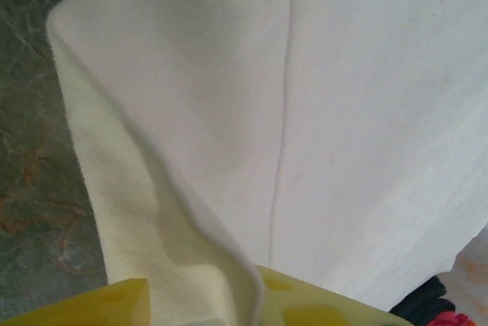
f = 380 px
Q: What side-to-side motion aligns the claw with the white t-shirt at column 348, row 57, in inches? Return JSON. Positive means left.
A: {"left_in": -2.0}
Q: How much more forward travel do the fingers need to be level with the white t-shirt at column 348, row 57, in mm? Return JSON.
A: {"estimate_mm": 54}
